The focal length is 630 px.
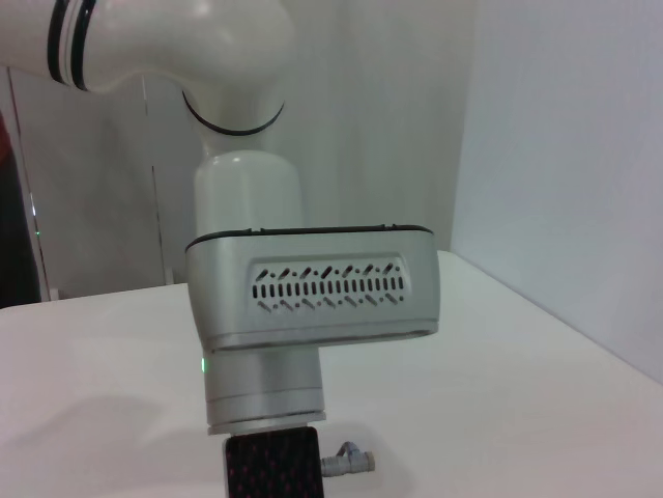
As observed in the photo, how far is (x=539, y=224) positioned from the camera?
703 millimetres

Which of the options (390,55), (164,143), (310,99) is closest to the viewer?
(390,55)

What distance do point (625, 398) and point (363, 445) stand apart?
0.809 ft

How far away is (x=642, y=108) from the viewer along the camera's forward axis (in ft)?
1.842

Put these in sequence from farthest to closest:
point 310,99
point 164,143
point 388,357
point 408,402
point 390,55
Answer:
point 164,143 → point 310,99 → point 390,55 → point 388,357 → point 408,402

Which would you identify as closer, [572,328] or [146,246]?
[572,328]

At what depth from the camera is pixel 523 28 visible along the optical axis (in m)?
0.690

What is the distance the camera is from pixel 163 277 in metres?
1.969

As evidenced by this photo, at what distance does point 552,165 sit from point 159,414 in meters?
0.464

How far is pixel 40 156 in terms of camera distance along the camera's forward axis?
1691mm

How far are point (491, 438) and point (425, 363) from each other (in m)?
0.113

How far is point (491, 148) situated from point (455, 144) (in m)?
0.340

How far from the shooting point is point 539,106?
68.3 cm

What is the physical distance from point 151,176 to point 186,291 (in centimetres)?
120.1

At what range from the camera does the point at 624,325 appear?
610 millimetres

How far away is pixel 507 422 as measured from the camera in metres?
0.521

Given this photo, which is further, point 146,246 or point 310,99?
point 146,246

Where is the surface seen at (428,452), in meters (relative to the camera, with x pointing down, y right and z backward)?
(0.154, 0.069, -0.482)

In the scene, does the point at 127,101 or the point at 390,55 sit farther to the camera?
the point at 127,101

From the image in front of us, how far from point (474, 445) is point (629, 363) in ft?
0.705

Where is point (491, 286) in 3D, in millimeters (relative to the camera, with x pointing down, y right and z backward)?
(44, 186, -764)

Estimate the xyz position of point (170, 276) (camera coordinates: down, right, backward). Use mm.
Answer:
(81, -528, -1979)

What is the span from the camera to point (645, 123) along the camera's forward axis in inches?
22.08
